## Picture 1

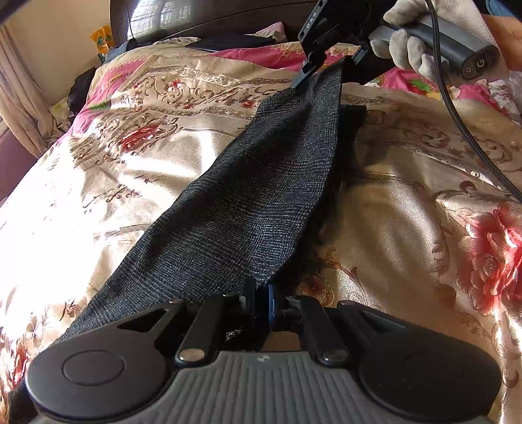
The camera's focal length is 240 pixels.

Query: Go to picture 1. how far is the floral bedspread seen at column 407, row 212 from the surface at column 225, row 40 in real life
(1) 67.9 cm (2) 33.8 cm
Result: 1
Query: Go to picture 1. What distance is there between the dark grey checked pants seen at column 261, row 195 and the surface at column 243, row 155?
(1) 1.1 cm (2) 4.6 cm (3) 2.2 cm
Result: 2
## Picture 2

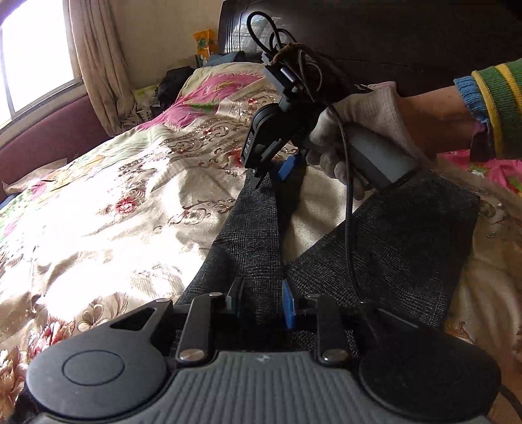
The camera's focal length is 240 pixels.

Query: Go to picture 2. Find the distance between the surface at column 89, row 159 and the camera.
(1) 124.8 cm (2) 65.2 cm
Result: 2
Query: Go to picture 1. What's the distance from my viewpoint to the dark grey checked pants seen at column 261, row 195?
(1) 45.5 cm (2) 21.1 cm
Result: 2
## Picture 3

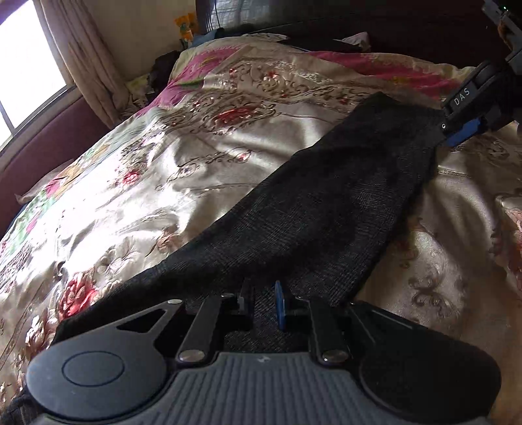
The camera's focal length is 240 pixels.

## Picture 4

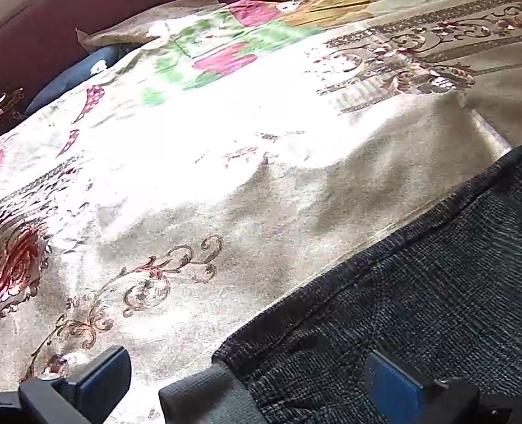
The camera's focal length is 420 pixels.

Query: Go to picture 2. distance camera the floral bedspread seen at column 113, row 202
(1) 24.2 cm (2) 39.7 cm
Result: 2
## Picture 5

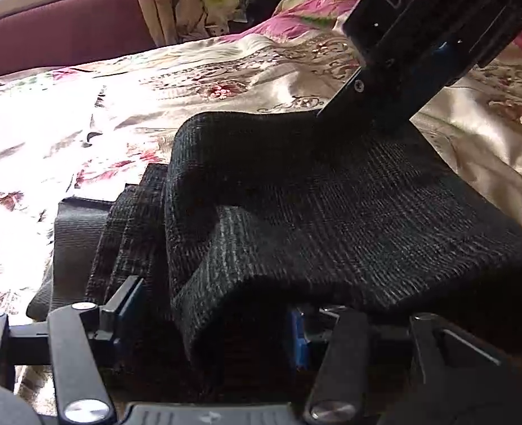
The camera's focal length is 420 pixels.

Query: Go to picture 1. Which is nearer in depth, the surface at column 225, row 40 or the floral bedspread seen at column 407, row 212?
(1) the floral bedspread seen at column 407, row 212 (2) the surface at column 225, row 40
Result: 1
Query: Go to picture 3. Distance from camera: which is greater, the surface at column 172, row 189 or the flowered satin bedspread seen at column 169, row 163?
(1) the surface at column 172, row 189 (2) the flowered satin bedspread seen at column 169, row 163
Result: 2
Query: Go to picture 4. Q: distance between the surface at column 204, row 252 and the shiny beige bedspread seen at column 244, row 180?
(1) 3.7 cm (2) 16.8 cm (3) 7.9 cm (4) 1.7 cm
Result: 3
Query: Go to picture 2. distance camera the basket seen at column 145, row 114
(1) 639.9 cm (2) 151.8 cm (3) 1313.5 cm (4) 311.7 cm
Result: 2
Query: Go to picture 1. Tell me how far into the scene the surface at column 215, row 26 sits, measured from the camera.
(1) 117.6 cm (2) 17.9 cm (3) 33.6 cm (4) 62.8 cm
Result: 4
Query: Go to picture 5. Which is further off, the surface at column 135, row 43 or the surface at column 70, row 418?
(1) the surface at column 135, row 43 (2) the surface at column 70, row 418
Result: 1
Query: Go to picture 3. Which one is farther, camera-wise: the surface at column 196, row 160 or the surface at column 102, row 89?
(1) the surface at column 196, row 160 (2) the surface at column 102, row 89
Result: 2
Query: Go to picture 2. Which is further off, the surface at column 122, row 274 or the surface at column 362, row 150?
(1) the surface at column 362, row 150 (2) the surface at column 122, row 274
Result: 2
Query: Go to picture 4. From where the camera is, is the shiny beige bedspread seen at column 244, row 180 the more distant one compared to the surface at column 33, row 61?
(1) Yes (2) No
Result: 2
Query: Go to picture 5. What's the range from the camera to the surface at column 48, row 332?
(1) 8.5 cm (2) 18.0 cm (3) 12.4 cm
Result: 1
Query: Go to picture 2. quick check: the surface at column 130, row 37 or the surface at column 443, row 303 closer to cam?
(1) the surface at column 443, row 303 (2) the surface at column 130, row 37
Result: 1
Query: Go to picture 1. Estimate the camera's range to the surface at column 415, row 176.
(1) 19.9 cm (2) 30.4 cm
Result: 1
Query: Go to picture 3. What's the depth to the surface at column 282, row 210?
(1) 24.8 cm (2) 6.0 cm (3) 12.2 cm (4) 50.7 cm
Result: 1
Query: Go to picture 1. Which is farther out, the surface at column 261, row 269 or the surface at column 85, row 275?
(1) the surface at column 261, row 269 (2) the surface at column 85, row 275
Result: 2
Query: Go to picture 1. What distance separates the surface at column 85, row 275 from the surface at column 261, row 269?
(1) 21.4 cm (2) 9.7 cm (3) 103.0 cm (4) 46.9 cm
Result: 1
